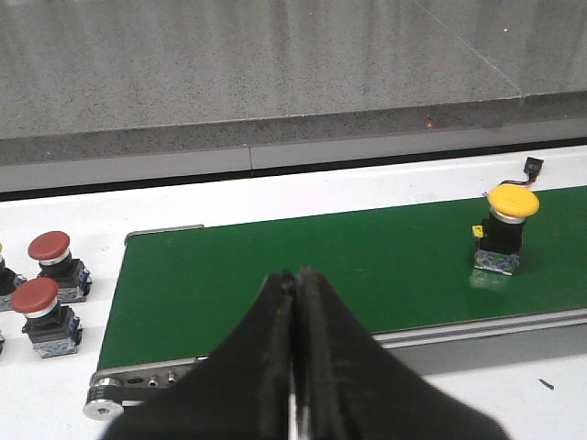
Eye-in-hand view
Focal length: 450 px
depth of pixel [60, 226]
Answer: 22.6 inches
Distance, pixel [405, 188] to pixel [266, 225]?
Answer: 9.4 inches
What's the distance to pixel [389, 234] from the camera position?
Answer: 17.5 inches
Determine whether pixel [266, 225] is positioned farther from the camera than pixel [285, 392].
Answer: yes
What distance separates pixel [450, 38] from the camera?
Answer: 31.4 inches
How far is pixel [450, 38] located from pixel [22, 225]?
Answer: 28.8 inches
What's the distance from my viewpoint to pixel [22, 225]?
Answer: 22.8 inches
